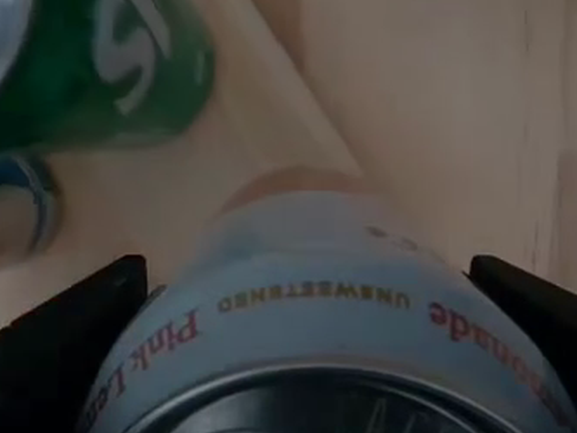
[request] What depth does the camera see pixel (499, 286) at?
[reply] 9.5cm
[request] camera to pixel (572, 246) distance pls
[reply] 25.1cm
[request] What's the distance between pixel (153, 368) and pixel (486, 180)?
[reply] 21.5cm
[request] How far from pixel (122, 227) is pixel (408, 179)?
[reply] 12.7cm
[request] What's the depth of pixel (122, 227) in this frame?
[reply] 23.0cm
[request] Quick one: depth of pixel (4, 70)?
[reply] 9.6cm
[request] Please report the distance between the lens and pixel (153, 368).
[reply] 6.5cm
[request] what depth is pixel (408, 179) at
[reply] 25.6cm
